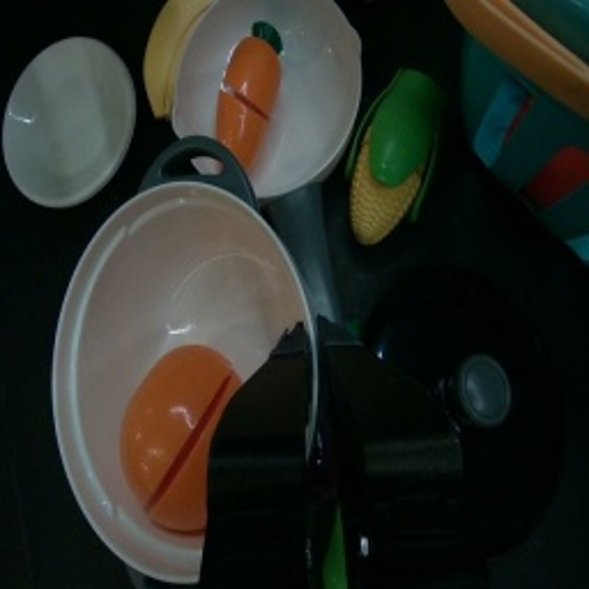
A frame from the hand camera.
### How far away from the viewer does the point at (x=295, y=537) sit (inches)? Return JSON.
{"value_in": 3}

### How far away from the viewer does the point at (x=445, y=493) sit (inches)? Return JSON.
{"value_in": 3}

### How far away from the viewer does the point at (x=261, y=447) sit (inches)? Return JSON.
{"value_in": 3}

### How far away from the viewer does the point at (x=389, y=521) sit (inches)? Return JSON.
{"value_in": 3}

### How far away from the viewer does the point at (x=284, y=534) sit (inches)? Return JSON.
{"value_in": 3}

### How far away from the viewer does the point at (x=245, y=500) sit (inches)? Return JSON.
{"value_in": 3}

